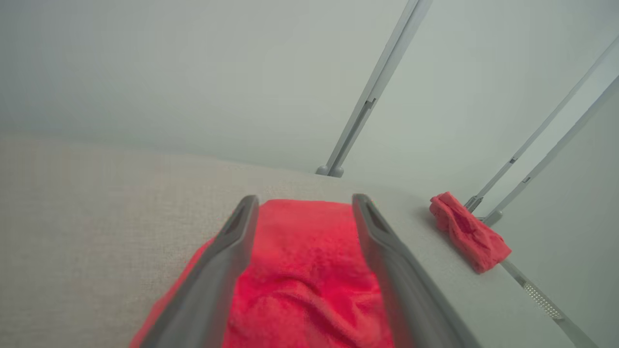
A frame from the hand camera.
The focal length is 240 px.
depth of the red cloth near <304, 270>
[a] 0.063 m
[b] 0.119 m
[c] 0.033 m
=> b
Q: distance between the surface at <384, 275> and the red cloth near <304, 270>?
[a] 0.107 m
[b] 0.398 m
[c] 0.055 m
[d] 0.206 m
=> c
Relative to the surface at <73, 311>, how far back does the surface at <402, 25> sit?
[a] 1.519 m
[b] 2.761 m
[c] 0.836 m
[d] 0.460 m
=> d
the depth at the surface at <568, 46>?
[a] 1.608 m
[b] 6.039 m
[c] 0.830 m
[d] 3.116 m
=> c
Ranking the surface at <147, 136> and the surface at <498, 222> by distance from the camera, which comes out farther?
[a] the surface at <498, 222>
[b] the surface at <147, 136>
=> a
